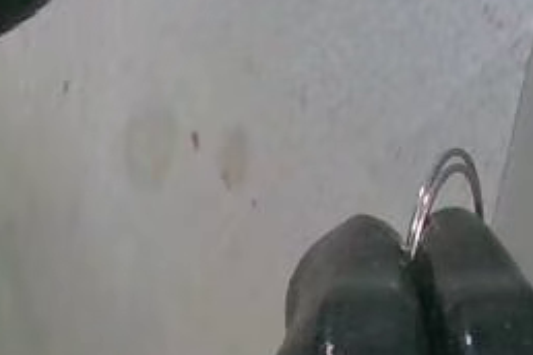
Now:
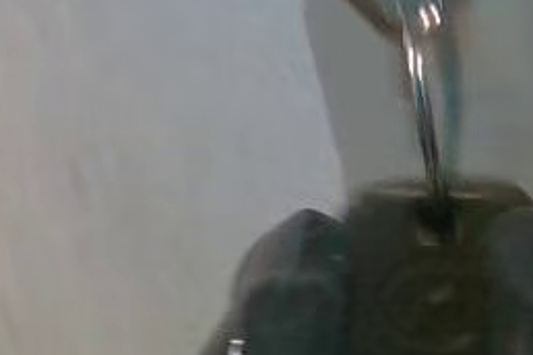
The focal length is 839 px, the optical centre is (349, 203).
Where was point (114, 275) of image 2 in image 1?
out of view
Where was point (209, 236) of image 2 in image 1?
out of view
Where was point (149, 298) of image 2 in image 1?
out of view
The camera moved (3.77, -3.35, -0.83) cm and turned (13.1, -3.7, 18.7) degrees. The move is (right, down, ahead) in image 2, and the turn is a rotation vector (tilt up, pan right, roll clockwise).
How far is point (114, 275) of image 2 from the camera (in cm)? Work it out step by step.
Match in image 1: out of view, so can't triangulate
Depth ≈ 37.7 cm
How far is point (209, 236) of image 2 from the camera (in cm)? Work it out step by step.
Match in image 1: out of view, so can't triangulate
Depth ≈ 25.3 cm
